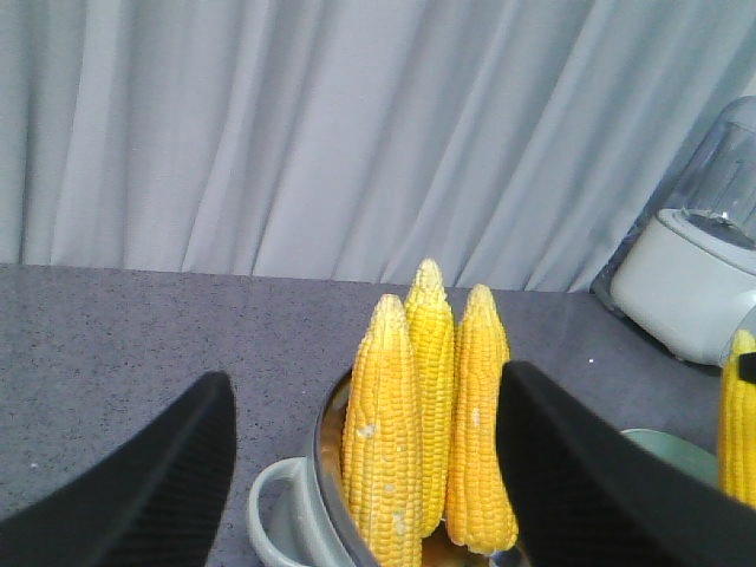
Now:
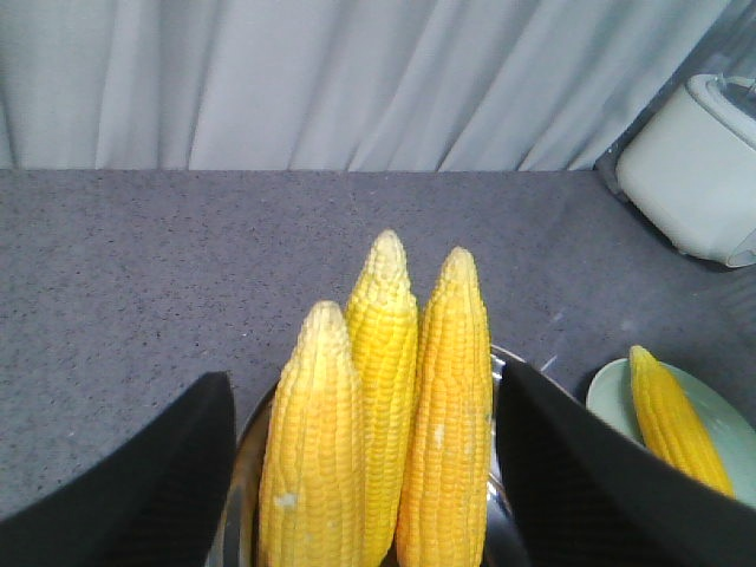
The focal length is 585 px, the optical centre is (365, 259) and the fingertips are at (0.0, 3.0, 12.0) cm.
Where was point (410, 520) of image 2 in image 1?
[457, 490]
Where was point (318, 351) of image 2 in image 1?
[386, 324]
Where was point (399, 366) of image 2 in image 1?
[442, 352]
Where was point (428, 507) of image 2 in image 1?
[470, 475]
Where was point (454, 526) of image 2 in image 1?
[492, 491]
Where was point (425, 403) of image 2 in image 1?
[463, 394]
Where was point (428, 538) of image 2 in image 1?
[472, 501]
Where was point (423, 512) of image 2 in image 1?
[467, 480]
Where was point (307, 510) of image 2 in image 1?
[382, 436]
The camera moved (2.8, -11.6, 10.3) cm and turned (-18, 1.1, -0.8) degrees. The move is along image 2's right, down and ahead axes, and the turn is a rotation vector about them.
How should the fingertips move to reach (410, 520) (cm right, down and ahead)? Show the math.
In image 1: (457, 490)
Lens distortion: small
Without the rotation = (457, 490) rotated by (18, -1.1, 0.8) degrees = (438, 296)
Disparity in y = 296 - 520 = -224 px
Pixels from centre = 296 - 259 = 37 px
Depth = (focal length * move down - pixels from centre * move ahead) / disparity = (585 * (-11.6) - 37 * 10.3) / (-224) = (-6786 - 381.1) / (-224) = -7167.1 / (-224) = 32.0 cm
Right of the camera ~ 2.5 cm
Down from the camera ~ 14.1 cm
From the fingertips = (right, down, depth) - fingertips = (2.5, 14.1, 32.0) - (0.0, 3.0, 12.0) = (2.5, 11.1, 20.0) cm
Between the fingers? no
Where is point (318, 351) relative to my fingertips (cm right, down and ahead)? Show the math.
In image 1: (386, 324)
Lens distortion: small
Without the rotation = (386, 324) rotated by (18, -1.1, 0.8) degrees = (375, 139)
Disparity in y = 139 - 351 = -212 px
Pixels from centre = 139 - 259 = -120 px
Depth = (focal length * move down - pixels from centre * move ahead) / disparity = (585 * (-11.6) - (-120) * 10.3) / (-212) = (-6786 - (-1236)) / (-212) = -5550 / (-212) = 26.2 cm
Right of the camera = (x - centre x) * depth / focal length = (318 - 365) * 26.2 / 585 = -2.1 cm
Down from the camera = (y - centre y) * depth / focal length = (351 - 259) * 26.2 / 585 = 4.1 cm
From the fingertips = (right, down, depth) - fingertips = (-2.1, 4.1, 26.2) - (0.0, 3.0, 12.0) = (-2.1, 1.1, 14.2) cm
Between the fingers? no
